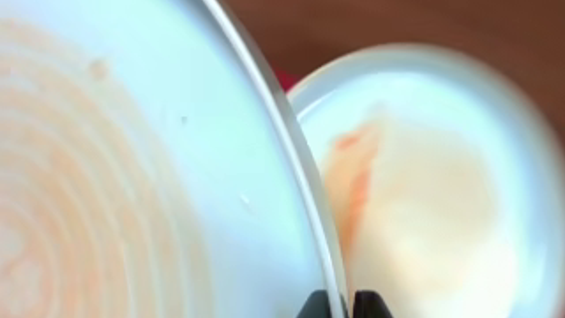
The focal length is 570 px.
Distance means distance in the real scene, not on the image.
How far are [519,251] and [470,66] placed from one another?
0.115 metres

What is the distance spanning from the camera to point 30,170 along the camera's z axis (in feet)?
0.449

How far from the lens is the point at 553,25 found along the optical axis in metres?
0.376

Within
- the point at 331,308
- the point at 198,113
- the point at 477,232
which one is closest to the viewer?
the point at 331,308

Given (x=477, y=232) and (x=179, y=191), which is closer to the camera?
(x=179, y=191)

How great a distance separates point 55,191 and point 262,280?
5.4 centimetres

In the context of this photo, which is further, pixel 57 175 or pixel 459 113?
pixel 459 113

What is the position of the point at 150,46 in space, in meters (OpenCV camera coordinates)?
(-0.026, -0.023, 0.116)

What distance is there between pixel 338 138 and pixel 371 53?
2.00 inches

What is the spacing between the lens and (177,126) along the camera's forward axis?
0.116 metres

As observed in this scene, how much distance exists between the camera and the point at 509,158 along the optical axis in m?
0.324

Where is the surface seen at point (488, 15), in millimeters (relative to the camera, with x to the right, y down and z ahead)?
(138, -97, 366)

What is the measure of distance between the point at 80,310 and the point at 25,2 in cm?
6.9

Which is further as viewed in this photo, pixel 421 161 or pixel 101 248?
pixel 421 161

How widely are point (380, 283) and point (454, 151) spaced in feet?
0.275

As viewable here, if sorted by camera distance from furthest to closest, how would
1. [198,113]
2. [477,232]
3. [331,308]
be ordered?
[477,232], [198,113], [331,308]

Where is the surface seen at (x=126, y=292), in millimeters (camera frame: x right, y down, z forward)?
(-34, 29, 133)

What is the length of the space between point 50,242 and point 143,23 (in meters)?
0.057

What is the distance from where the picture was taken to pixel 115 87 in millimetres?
122

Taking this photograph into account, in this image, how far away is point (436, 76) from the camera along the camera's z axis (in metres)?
0.317

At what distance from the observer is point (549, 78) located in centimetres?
36.5

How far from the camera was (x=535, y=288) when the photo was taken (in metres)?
0.323

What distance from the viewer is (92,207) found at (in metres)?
0.132
